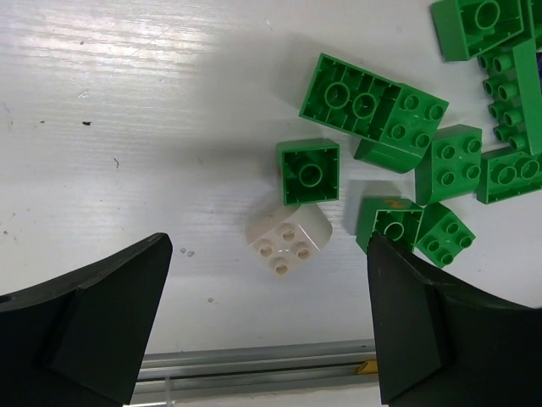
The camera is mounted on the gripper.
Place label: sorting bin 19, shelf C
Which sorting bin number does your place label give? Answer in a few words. Bin 19
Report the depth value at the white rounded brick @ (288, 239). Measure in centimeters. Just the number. 19.4
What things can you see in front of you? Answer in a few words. Green toy bricks and a white one
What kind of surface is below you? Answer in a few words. A smooth, pale surface with specks
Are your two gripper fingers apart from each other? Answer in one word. Yes
